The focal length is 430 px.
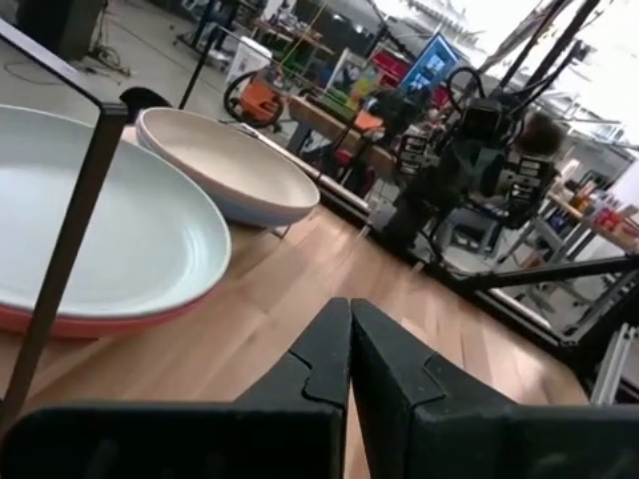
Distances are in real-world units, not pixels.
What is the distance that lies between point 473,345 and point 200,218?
433mm

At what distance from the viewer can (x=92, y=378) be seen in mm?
259

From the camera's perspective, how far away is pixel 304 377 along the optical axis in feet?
0.21

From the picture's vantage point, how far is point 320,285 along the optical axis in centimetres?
50.9

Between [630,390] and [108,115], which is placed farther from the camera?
[630,390]

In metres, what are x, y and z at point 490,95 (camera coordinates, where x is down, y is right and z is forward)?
(-0.198, 0.235, 0.593)

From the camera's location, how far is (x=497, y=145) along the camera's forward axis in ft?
1.82

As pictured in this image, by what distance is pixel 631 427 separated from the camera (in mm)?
35

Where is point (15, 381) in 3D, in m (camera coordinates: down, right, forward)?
(0.057, -0.123, 0.170)

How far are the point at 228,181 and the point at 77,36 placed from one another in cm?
353.8

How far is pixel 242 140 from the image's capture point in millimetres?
534

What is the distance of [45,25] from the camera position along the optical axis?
2965 mm

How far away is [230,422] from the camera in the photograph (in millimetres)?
34

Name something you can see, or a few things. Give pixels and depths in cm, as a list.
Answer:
- shelf (85, 200): 13.6 cm

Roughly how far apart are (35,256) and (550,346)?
0.75 m

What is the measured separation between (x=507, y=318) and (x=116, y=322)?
0.68 meters

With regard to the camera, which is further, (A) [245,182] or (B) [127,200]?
(A) [245,182]

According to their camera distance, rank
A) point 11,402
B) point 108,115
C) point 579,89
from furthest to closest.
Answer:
point 579,89 > point 11,402 > point 108,115
